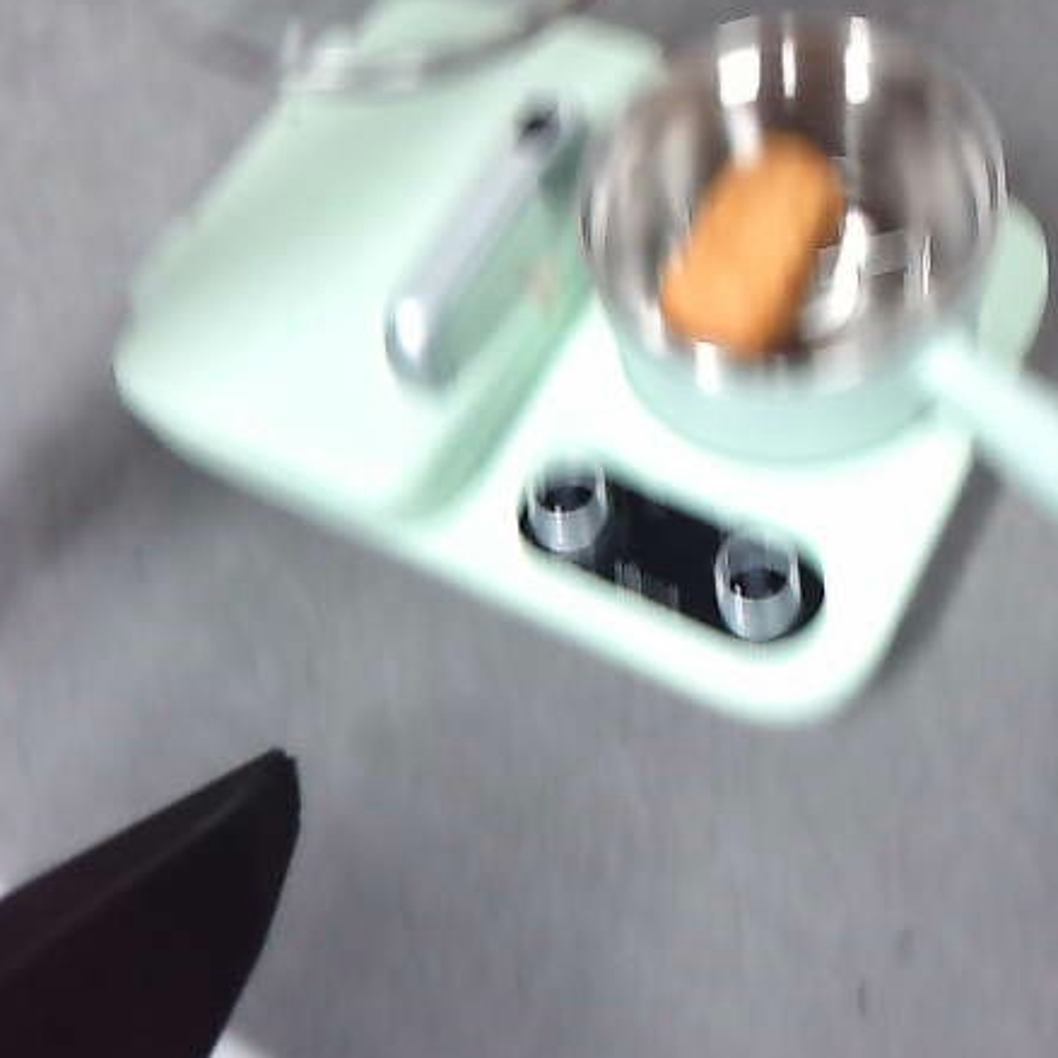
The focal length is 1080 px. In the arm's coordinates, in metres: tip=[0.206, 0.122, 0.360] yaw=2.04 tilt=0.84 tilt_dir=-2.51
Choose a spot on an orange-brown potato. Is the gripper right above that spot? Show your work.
Orange-brown potato: at (733, 285)
Going straight down, the gripper lands at: (838, 980)
Offset right in the image ≈ -0.018 m
Offset up in the image ≈ 0.220 m
Image right, in the arm's axes = (cos(yaw), sin(yaw)) = (cos(2.04), sin(2.04)) = (-0.452, 0.892)
Image up, in the arm's axes = (-sin(yaw), cos(yaw)) = (-0.892, -0.452)
Move = offset right × image right + offset up × image up = -0.018 × (-0.452, 0.892) + 0.220 × (-0.892, -0.452) = (-0.188, -0.115) m
Goal = tip + move = (0.206, 0.122) + (-0.188, -0.115) = (0.018, 0.007) m
Length of the move = √((-0.188)² + (-0.115)²) = 0.220 m
Lined up (within 0.02 m)? 0.220 ≥ 0.02, so no
